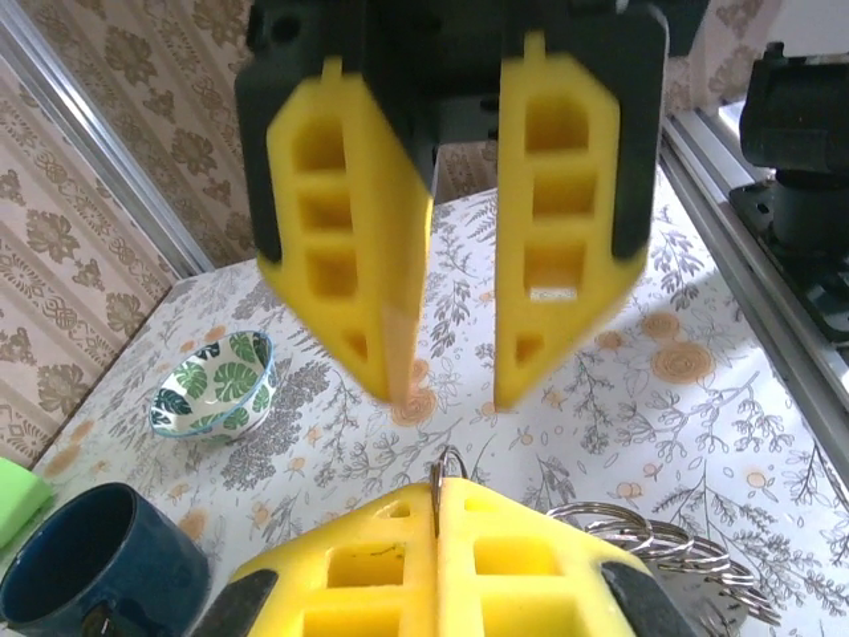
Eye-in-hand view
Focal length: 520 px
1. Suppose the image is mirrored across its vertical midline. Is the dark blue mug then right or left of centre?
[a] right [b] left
a
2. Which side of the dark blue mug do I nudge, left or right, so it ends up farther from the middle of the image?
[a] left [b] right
b
